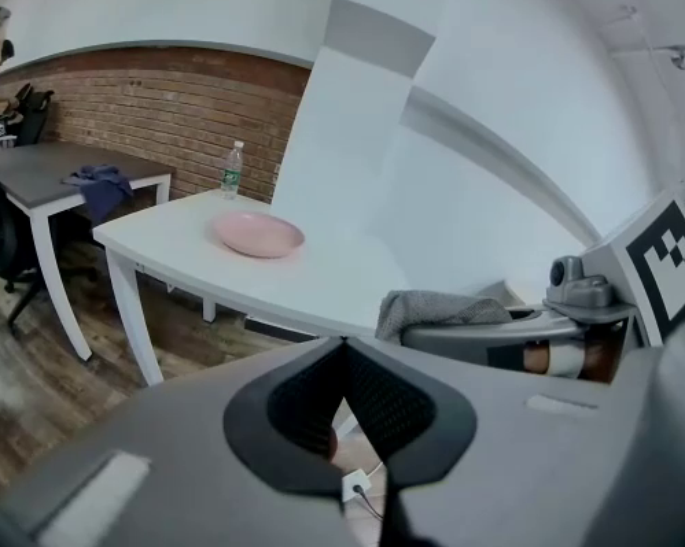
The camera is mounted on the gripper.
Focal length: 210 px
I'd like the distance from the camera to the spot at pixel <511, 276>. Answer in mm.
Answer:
1416
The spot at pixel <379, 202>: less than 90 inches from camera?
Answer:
yes
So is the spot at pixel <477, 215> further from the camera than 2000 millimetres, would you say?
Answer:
no
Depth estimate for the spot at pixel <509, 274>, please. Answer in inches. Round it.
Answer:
55
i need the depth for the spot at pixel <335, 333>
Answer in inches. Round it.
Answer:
15
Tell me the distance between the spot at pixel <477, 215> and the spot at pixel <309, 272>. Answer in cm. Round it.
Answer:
118
